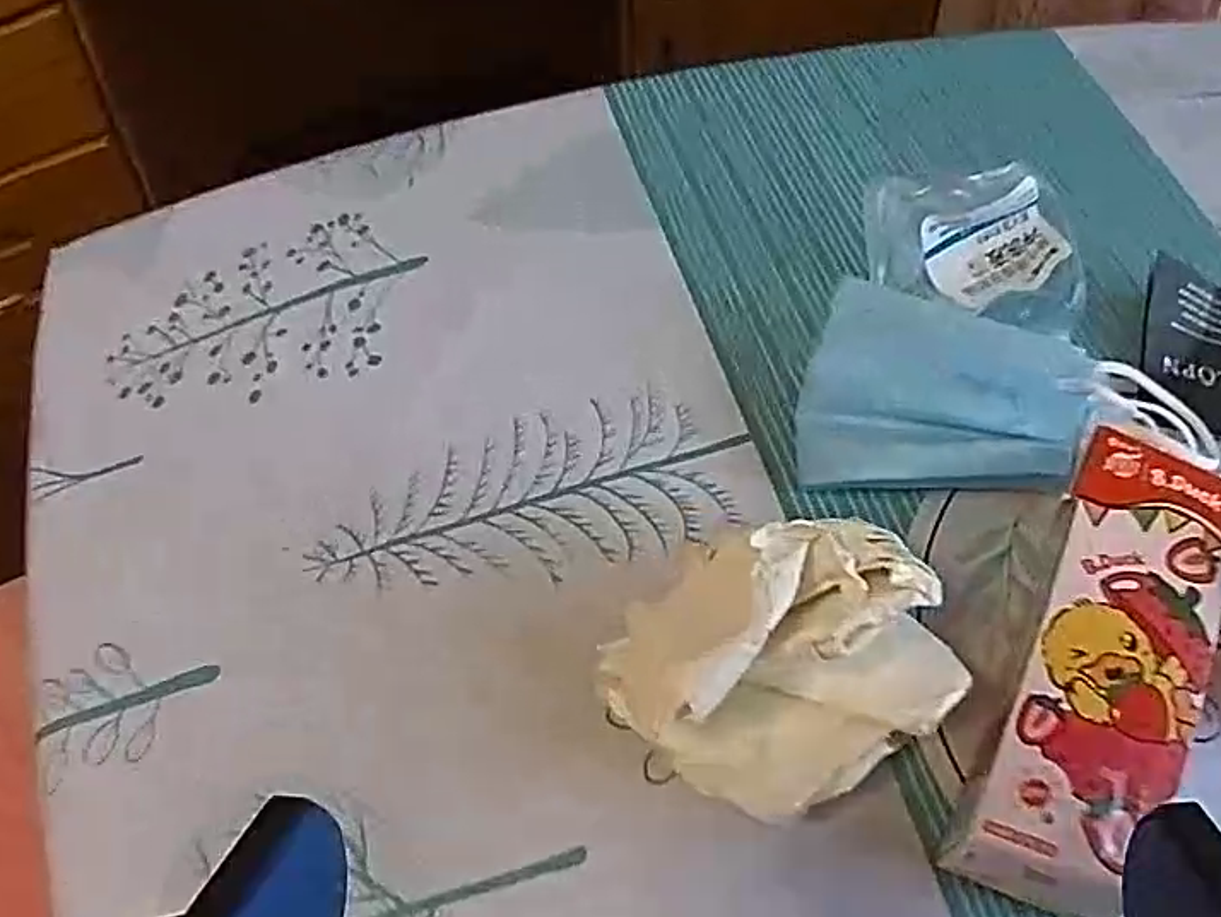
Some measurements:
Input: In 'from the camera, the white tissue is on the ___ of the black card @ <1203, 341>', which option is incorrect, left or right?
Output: right
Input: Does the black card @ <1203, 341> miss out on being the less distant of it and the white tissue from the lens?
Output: yes
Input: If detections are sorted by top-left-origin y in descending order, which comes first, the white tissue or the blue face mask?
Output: the white tissue
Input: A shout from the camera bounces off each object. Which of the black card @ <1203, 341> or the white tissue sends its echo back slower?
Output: the black card
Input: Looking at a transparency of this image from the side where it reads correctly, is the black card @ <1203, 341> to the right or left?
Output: right
